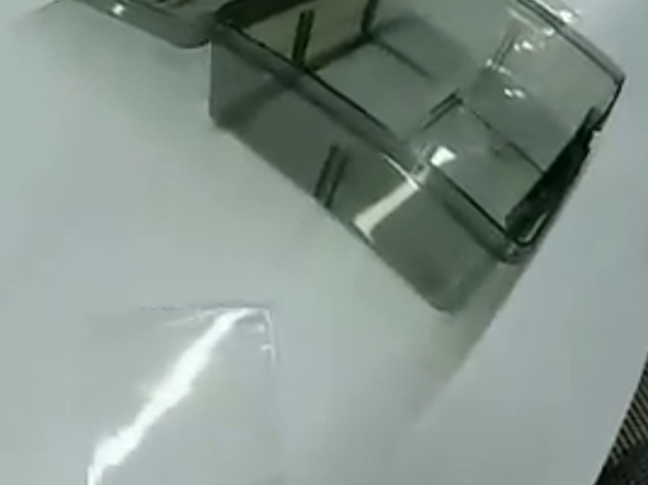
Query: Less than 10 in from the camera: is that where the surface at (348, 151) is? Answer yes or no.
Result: Yes
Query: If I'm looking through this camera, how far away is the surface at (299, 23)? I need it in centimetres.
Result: About 18.9 cm
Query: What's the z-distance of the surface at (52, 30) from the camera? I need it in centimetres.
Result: About 19.8 cm
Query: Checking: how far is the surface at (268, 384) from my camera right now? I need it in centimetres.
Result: About 13.7 cm
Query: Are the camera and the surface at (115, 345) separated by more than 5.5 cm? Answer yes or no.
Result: Yes
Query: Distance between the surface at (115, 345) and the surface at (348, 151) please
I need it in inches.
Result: About 3.4 in
